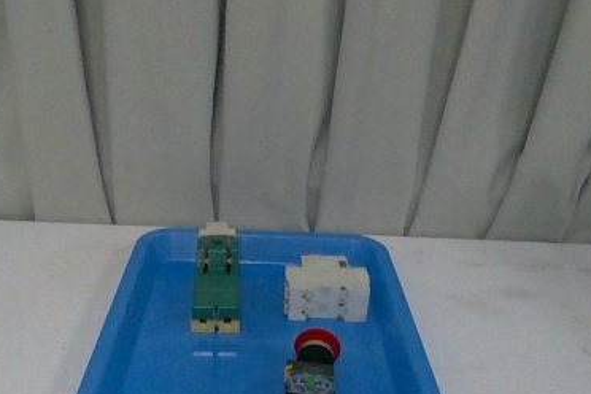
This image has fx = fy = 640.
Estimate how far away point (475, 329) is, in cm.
58.6
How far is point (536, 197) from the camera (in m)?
0.70
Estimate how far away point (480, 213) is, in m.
0.73
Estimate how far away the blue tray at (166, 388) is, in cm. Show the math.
Real size ≈ 25.5 cm
Edge pixels: (99, 339), (423, 352)
Apparent size = √((423 - 99)² + (352 - 339)²) = 324 px
Distance from the camera = focal length · real size / apparent size = 640 · 25.5 / 324 = 50.4 cm
